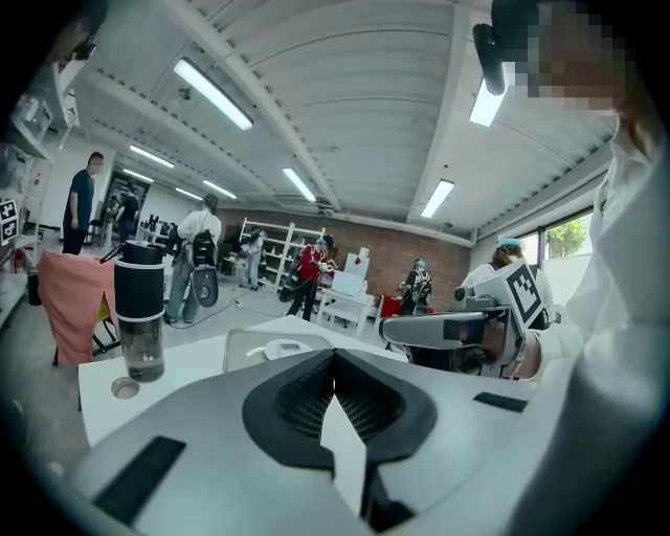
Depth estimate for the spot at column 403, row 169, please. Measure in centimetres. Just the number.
219.8

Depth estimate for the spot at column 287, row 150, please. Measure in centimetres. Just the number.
239.9

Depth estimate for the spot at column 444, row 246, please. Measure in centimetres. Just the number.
370.6

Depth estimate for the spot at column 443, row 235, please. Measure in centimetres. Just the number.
346.2

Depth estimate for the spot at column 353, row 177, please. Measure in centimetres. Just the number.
285.2

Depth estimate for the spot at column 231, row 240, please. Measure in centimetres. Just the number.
515.2

